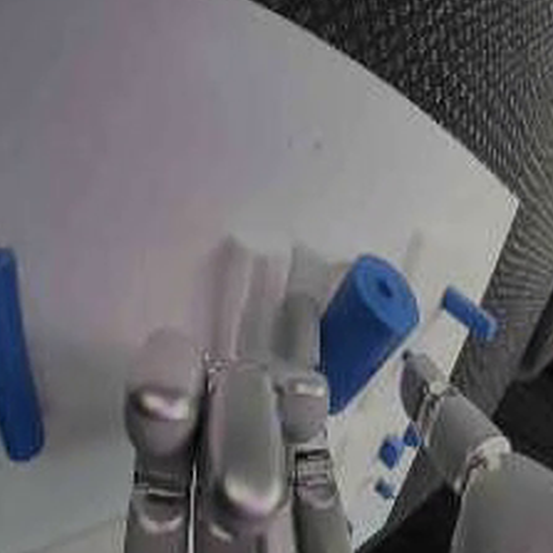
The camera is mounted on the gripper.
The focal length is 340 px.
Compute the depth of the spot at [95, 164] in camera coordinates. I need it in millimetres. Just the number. 92
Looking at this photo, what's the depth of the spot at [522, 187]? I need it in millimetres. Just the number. 259
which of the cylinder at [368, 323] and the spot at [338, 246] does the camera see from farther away spot at [338, 246]
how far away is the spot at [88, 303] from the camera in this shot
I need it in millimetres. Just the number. 102
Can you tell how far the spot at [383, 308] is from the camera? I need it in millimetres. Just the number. 127
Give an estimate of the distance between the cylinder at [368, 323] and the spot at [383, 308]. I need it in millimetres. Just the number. 8
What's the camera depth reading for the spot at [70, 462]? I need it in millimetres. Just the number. 112
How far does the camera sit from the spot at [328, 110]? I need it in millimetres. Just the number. 128
